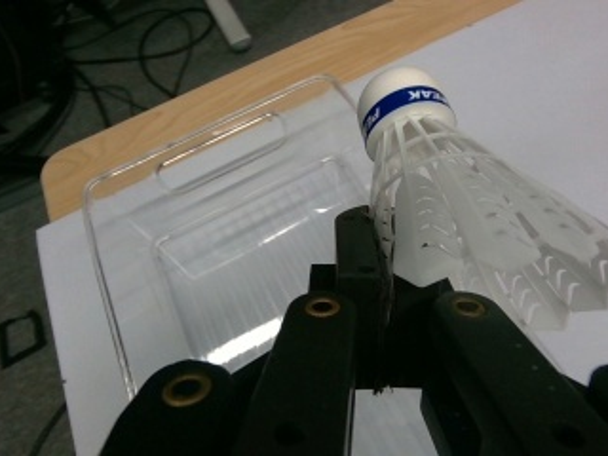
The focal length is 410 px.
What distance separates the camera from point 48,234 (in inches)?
12.43

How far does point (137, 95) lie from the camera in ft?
4.32

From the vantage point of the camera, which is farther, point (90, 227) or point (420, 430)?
point (90, 227)

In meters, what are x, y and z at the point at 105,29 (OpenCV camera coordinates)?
(-0.698, -0.702, 1.490)

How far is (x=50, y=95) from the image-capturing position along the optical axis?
1.34 meters

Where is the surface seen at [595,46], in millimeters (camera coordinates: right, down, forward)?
(234, -146, 313)

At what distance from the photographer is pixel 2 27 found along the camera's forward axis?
1102 millimetres

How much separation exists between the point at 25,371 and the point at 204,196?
888 mm

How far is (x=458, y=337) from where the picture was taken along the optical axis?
6.6 centimetres

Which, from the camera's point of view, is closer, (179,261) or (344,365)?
(344,365)

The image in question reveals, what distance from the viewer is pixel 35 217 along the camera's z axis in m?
1.11

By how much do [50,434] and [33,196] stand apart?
2.011ft

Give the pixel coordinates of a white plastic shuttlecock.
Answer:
(460, 204)

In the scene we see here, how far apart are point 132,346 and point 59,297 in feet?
0.23

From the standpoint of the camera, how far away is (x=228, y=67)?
1.31 metres

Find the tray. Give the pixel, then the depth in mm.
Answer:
[120, 285], 285 mm

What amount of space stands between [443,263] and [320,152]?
234 millimetres

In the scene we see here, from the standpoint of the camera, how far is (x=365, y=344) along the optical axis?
0.268 feet
